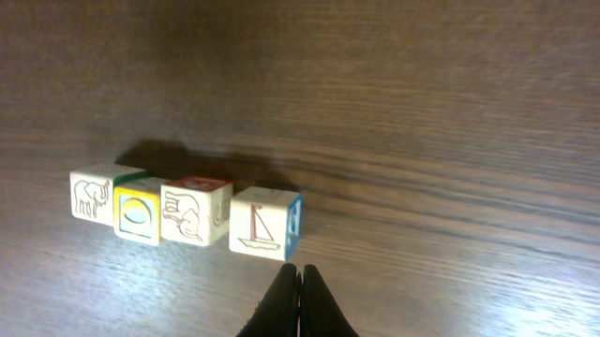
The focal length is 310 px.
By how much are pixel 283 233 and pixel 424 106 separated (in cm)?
9.6

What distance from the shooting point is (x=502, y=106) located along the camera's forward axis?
0.477 feet

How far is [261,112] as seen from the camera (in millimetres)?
176

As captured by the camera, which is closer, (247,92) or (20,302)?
(247,92)

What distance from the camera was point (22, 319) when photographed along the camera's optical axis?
25.3 cm

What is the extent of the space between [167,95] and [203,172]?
0.174 feet

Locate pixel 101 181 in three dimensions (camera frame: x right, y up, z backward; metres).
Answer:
(-0.112, -0.008, -0.173)

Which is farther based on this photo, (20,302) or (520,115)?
(20,302)

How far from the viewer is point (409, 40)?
15.1 cm

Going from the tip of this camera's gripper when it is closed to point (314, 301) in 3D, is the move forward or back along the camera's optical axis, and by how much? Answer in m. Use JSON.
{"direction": "back", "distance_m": 0.027}

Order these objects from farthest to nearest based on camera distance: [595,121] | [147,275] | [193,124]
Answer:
[147,275] > [193,124] > [595,121]

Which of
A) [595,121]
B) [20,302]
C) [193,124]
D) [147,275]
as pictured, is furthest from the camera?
[20,302]

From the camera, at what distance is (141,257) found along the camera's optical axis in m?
0.21

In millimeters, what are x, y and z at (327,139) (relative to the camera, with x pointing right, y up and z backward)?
(17, 15, -168)

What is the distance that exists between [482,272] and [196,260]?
0.17m

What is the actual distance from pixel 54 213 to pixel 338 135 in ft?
0.73

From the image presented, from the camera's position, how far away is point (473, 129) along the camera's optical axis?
150 mm

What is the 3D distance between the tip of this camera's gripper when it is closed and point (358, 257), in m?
0.09

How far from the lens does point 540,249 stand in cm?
15.0

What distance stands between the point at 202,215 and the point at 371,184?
0.301ft

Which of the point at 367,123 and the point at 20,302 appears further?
the point at 20,302

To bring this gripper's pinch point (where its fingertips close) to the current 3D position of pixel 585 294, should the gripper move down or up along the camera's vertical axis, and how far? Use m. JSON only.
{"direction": "down", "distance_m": 0.027}

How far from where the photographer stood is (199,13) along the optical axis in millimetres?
176

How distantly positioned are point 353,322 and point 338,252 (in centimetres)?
4.4

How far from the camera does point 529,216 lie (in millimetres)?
149

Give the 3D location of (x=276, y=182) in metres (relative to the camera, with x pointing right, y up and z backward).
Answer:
(-0.012, -0.009, -0.180)

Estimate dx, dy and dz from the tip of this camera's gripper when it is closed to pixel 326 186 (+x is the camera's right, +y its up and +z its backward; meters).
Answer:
(0.017, 0.024, -0.078)
